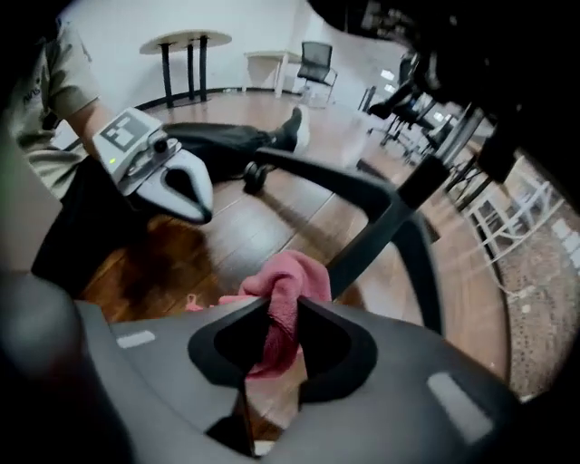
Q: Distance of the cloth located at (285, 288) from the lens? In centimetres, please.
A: 10.1 centimetres
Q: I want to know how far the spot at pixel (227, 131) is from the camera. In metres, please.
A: 0.342 metres
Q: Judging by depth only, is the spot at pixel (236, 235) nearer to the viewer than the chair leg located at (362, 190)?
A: nope
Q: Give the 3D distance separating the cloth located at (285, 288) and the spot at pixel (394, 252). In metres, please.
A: 0.417 metres
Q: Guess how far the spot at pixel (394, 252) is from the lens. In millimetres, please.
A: 354 millimetres
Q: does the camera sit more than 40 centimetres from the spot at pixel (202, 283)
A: nope
